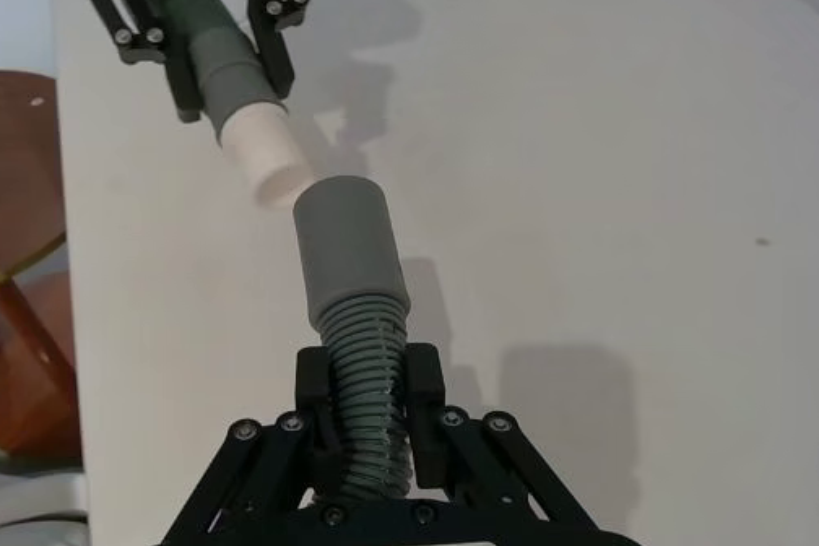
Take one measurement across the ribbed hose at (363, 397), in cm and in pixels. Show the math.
True size ~ 1.8 cm
Opposite edges: (334, 398), (402, 396)
Size in the image = sqrt((402 - 334)**2 + (398 - 396)**2) = 68 px
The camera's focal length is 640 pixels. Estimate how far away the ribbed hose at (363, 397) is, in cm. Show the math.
Depth = focal length * true size / size in the image = 640 * 1.8 / 68 = 16.9 cm
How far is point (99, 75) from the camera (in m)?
0.449
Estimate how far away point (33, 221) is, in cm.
64.0
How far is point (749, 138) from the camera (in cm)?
37.6
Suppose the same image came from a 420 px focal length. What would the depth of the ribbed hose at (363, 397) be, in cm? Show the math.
Depth = focal length * true size / size in the image = 420 * 1.8 / 68 = 11.1 cm
